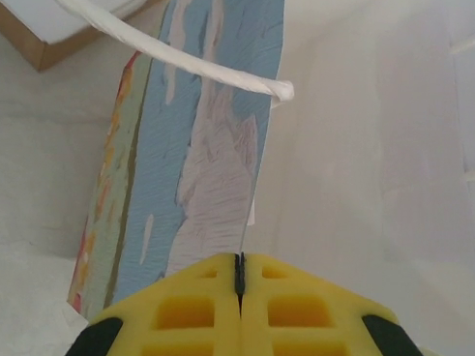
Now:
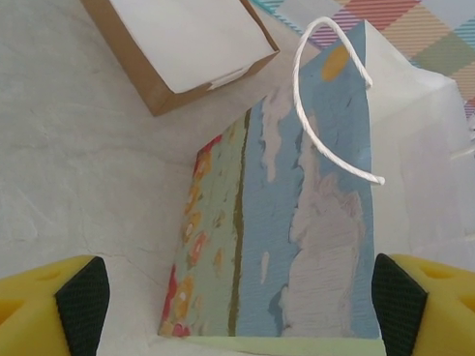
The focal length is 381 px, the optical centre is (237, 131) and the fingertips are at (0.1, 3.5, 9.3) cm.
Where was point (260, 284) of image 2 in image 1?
[139, 265]
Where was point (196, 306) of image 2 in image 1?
[89, 275]
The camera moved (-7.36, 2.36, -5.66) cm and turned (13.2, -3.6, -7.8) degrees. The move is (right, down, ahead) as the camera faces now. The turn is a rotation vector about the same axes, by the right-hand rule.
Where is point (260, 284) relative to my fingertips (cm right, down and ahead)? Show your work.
In image 1: (139, 265)
Lens distortion: small
Without the rotation = (139, 265) rotated by (-13.2, 3.6, 7.8) degrees = (129, 356)
Parallax in x = 129 − 260 = -131 px
Pixels from centre = 129 − 237 = -108 px
Depth = (focal length × move right − pixels from centre × move ahead) / parallax = (381 × (-7.36) − (-108) × (-5.66)) / (-131) = (-2804.16 − 611.28) / (-131) = -3415.44 / (-131) = 26.1 cm
Right of the camera = (x − centre x) × depth / focal length = (260 − 237) × 26.1 / 381 = 1.6 cm
Down from the camera = (y − centre y) × depth / focal length = (284 − 131) × 26.1 / 381 = 10.5 cm
From the fingertips = (right, down, depth) − fingertips = (1.6, 10.5, 26.1) − (0.1, 3.5, 9.3) = (1.5, 7.0, 16.8) cm
Between the fingers? no
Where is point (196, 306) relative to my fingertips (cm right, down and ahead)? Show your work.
In image 1: (89, 275)
Lens distortion: small
Without the rotation = (89, 275) rotated by (-13.2, 3.6, 7.8) degrees = (75, 358)
Parallax in x = 75 − 196 = -121 px
Pixels from centre = 75 − 237 = -162 px
Depth = (focal length × move right − pixels from centre × move ahead) / parallax = (381 × (-7.36) − (-162) × (-5.66)) / (-121) = (-2804.16 − 916.92) / (-121) = -3721.08 / (-121) = 30.8 cm
Right of the camera = (x − centre x) × depth / focal length = (196 − 237) × 30.8 / 381 = -3.3 cm
Down from the camera = (y − centre y) × depth / focal length = (306 − 131) × 30.8 / 381 = 14.1 cm
From the fingertips = (right, down, depth) − fingertips = (-3.3, 14.1, 30.8) − (0.1, 3.5, 9.3) = (-3.4, 10.6, 21.5) cm
Between the fingers? no
